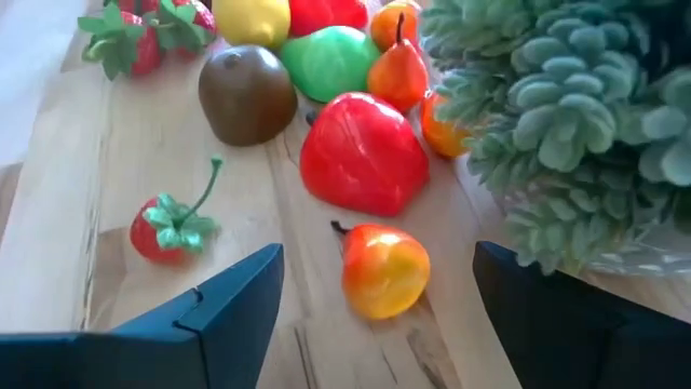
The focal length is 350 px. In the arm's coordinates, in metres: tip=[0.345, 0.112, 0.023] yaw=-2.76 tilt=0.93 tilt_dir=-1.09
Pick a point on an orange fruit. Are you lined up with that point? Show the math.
Orange fruit: pixel (384, 271)
Spot straight below the gripper: (387, 260)
Gap right in the image ≈ 0.000 m
Gap up in the image ≈ -0.003 m
Image right, in the arm's axes = (cos(yaw), sin(yaw)) = (cos(-2.76), sin(-2.76)) = (-0.928, -0.372)
Image up, in the arm's axes = (-sin(yaw), cos(yaw)) = (0.372, -0.928)
Move = gap right × image right + gap up × image up = 0.000 × (-0.928, -0.372) + (-0.003) × (0.372, -0.928) = (-0.001, 0.003) m
New position = tip + move = (0.345, 0.112) + (-0.001, 0.003) = (0.344, 0.115) m
Length of the move = √((-0.001)² + 0.003²) = 0.003 m
Lined up (within 0.02 m)? 0.003 < 0.02, so yes
